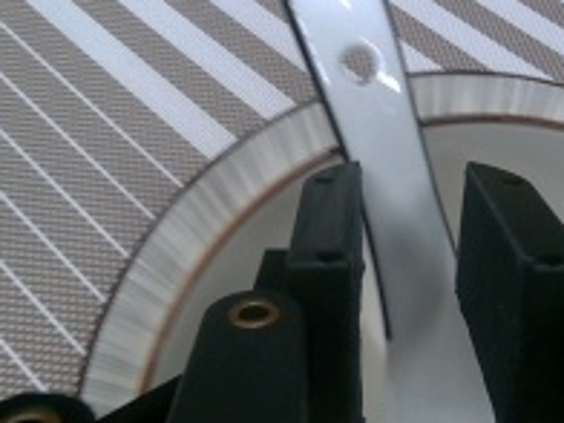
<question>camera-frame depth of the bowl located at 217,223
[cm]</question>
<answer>13.9 centimetres</answer>
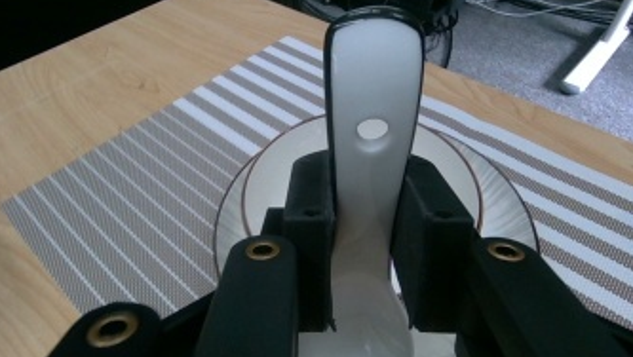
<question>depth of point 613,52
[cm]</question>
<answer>144.7 centimetres</answer>
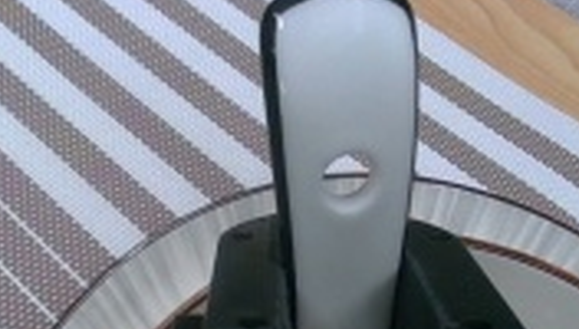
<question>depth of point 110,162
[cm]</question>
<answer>22.4 centimetres</answer>
